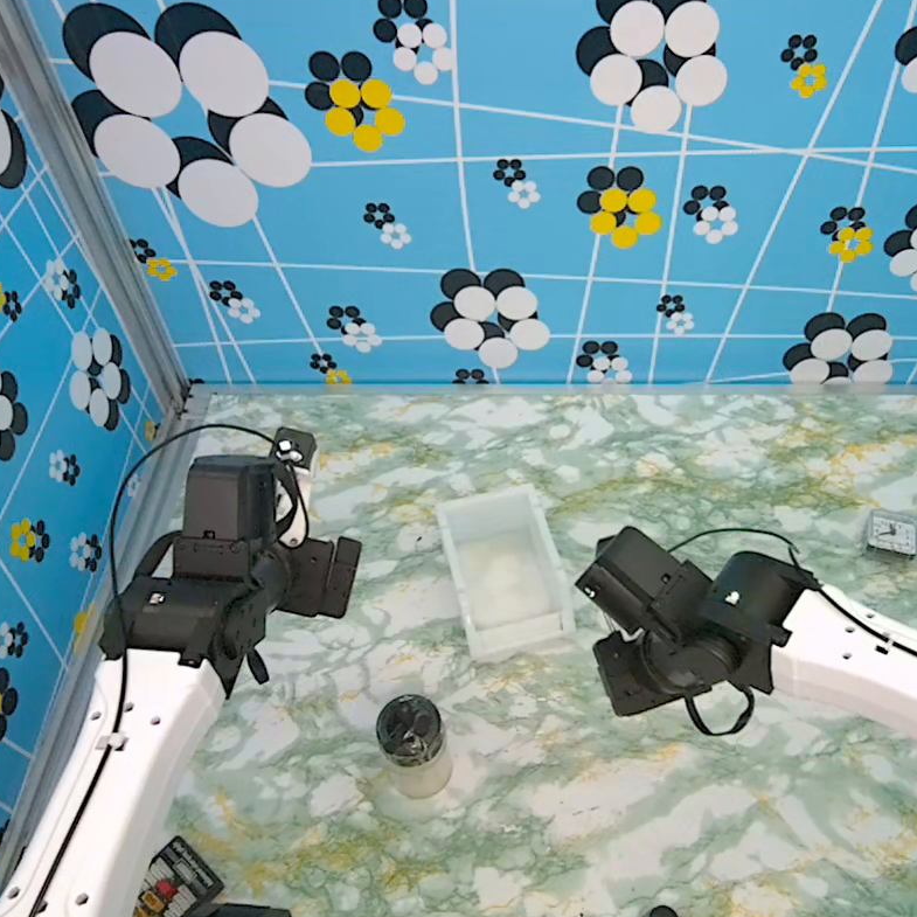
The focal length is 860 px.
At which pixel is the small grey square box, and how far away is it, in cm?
(896, 534), 104.1 cm
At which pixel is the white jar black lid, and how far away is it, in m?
(410, 731), 0.797 m
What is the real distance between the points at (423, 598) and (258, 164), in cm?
54.5
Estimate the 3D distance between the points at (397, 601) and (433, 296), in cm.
40.9
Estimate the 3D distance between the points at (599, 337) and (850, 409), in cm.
36.5
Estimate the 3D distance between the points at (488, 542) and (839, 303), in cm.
57.0
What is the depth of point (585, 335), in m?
1.210
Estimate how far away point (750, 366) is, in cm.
124.8
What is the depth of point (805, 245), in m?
1.090
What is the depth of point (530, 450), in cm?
116.5
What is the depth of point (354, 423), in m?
1.194
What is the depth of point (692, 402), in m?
1.215
